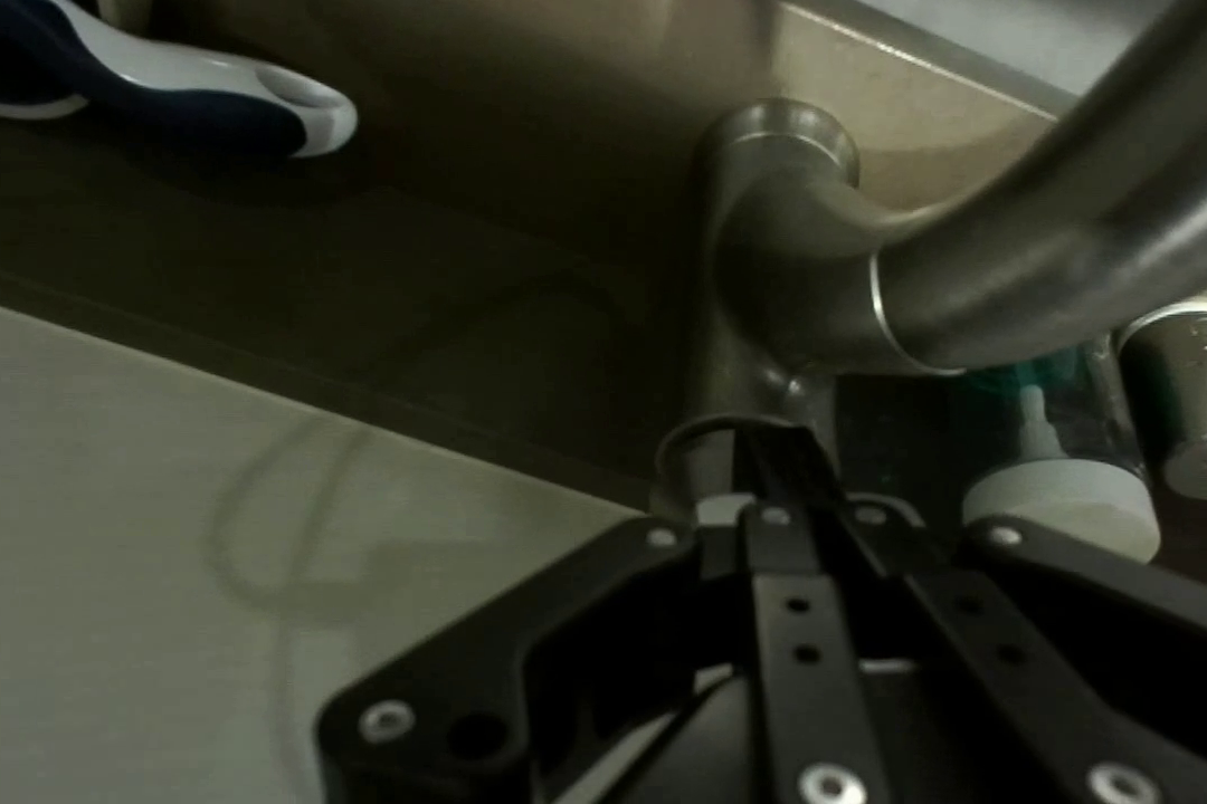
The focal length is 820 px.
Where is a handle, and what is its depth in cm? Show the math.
Location: (227, 102)
Edge pixels: (150, 125), (175, 44)
Size in pixels = √((175 - 150)² + (125 - 44)²) = 85 px
Physical size ≈ 2.8 cm
Depth = focal length · physical size / size in pixels = 820 · 2.8 / 85 = 27.0 cm
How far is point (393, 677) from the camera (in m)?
0.09
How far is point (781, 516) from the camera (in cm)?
12.9
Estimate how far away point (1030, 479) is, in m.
0.27
